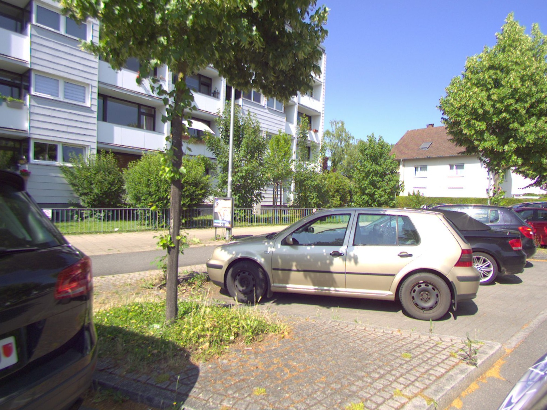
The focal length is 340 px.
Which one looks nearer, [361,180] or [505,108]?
[505,108]

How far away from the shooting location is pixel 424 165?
145ft

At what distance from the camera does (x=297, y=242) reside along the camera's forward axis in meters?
4.96

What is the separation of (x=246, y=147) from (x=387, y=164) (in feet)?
49.6

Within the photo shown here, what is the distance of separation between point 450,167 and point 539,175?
23.8 m

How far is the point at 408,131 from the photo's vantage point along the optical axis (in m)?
51.7

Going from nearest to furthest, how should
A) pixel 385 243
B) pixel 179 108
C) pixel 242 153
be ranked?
pixel 179 108
pixel 385 243
pixel 242 153

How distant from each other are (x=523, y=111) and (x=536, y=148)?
47.2 inches

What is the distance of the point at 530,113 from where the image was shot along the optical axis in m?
9.76

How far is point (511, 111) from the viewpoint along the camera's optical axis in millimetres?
9916

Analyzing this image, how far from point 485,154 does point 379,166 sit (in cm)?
1621

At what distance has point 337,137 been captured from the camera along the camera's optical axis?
65.1m

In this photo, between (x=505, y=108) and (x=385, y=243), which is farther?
(x=505, y=108)

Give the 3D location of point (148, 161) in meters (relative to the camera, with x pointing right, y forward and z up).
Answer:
(-4.89, 13.19, 1.63)

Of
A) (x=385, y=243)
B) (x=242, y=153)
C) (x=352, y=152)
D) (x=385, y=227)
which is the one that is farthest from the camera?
(x=352, y=152)

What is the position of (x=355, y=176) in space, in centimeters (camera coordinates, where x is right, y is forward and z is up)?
(668, 2777, 220)

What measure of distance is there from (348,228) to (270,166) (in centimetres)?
1127

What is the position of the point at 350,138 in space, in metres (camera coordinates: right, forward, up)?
(14.86, 65.37, 12.34)

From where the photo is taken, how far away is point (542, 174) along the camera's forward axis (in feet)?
61.7

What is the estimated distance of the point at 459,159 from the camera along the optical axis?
40.7m

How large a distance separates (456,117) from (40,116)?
15515 millimetres

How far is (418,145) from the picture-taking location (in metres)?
46.2

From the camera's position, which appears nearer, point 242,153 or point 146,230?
point 146,230
